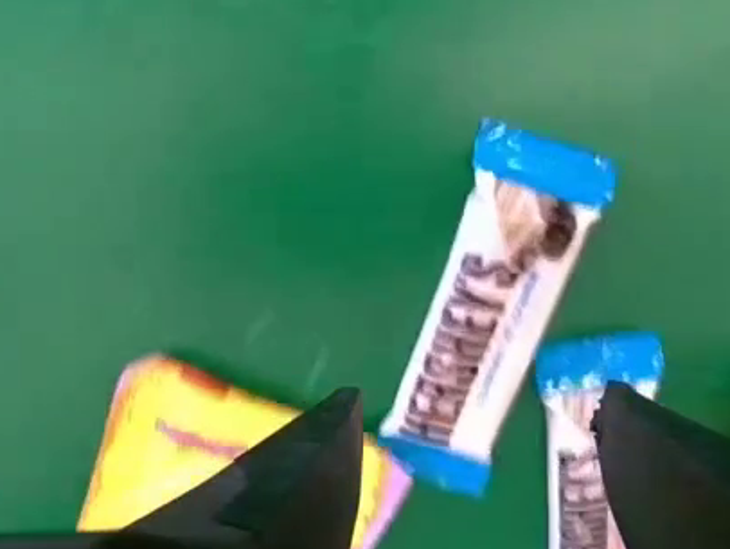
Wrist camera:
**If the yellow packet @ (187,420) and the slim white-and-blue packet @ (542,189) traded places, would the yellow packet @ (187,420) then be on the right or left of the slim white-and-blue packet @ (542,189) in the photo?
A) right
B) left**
A

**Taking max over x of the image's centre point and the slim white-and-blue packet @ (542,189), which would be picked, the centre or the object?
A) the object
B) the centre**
A

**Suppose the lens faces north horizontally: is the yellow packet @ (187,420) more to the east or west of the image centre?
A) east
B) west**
B

